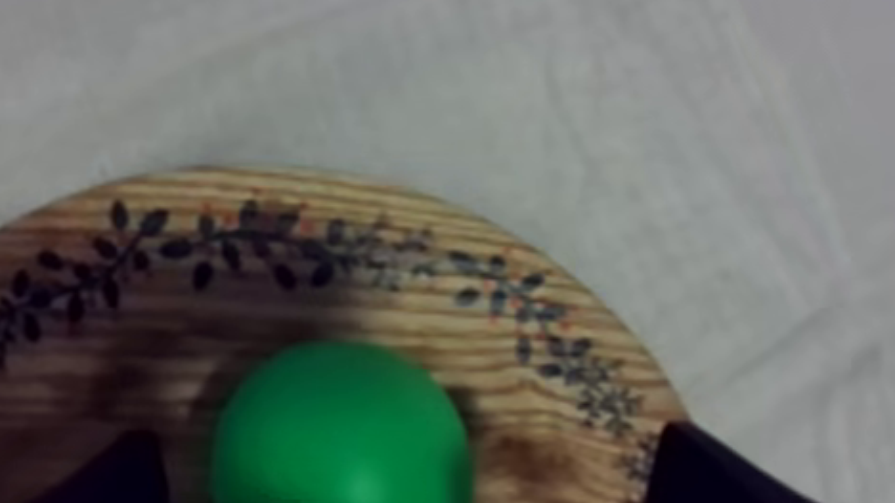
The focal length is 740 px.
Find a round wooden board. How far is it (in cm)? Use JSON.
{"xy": [0, 324], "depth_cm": 19.2}
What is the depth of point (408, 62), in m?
0.240
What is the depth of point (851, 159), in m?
0.286
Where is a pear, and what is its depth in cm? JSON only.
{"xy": [343, 479], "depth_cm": 15.8}
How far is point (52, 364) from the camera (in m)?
0.197
